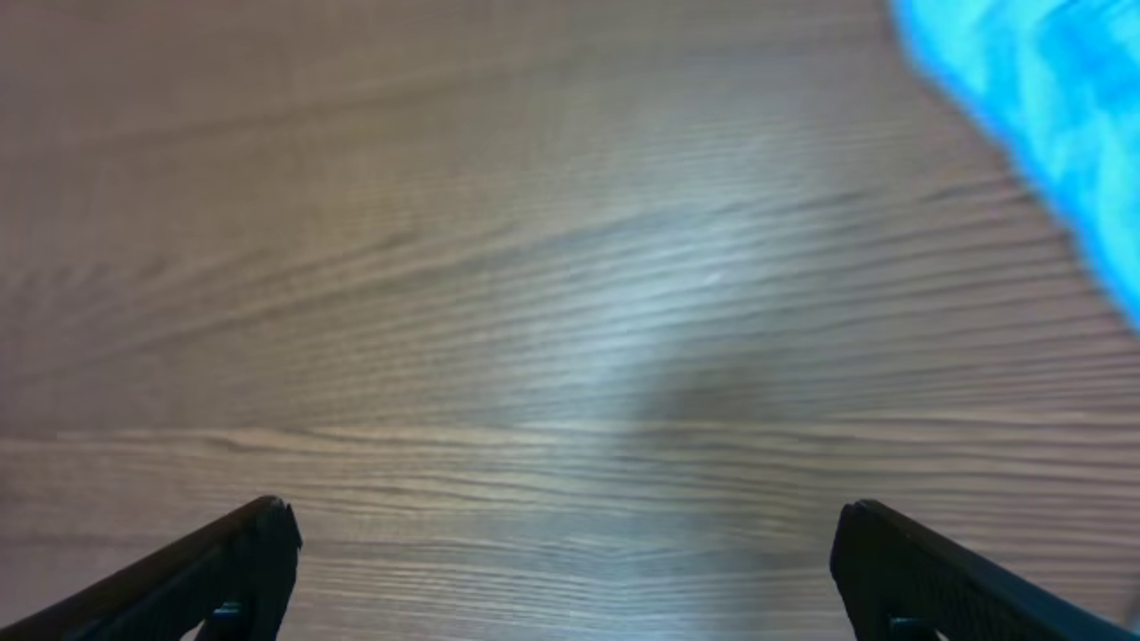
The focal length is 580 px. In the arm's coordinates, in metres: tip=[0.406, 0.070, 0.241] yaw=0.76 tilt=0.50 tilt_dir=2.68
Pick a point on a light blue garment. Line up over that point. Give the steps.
Light blue garment: at (1035, 59)
Spot straight below the gripper: (642, 394)
Offset right in the picture ≈ 0.194 m
Offset up in the picture ≈ 0.173 m
Picture right, in the arm's axes = (cos(yaw), sin(yaw)) = (cos(0.76), sin(0.76)) = (0.725, 0.689)
Picture up, in the arm's axes = (-sin(yaw), cos(yaw)) = (-0.689, 0.725)
Move = offset right × picture right + offset up × picture up = 0.194 × (0.725, 0.689) + 0.173 × (-0.689, 0.725) = (0.021, 0.259) m
Target = tip + move = (0.406, 0.070) + (0.021, 0.259) = (0.427, 0.329) m
Length of the move = √(0.021² + 0.259²) = 0.260 m
Lined up before moving (within 0.02 m)? 0.260 ≥ 0.02, so no
